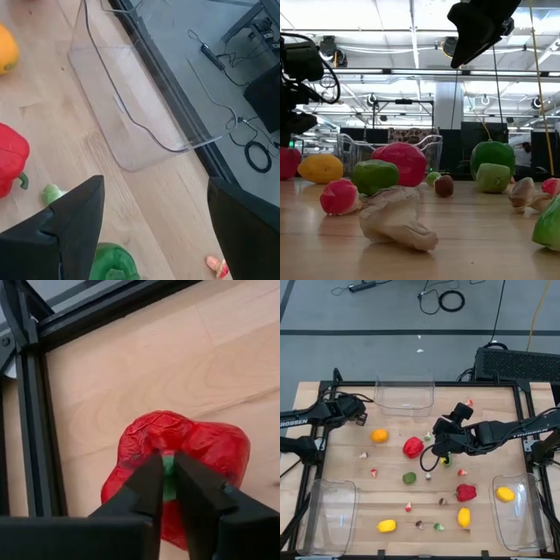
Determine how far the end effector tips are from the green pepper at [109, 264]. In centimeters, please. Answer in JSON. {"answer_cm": 16.2}
